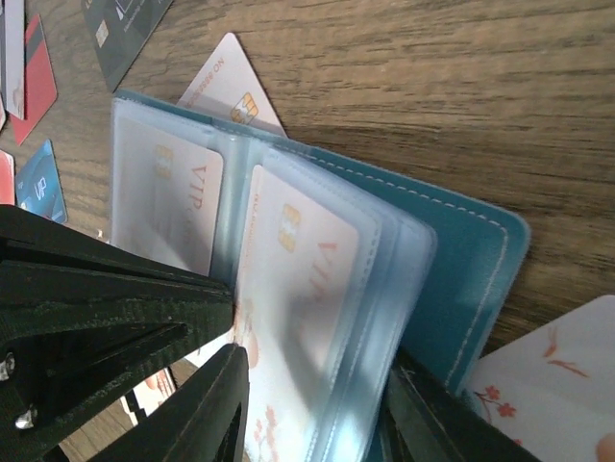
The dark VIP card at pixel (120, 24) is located seven inches from the end effector's fingertips.
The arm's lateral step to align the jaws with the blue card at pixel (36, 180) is seven inches left.
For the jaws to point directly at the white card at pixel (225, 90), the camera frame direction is up.
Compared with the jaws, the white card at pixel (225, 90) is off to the left.
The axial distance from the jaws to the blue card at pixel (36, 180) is seven inches.
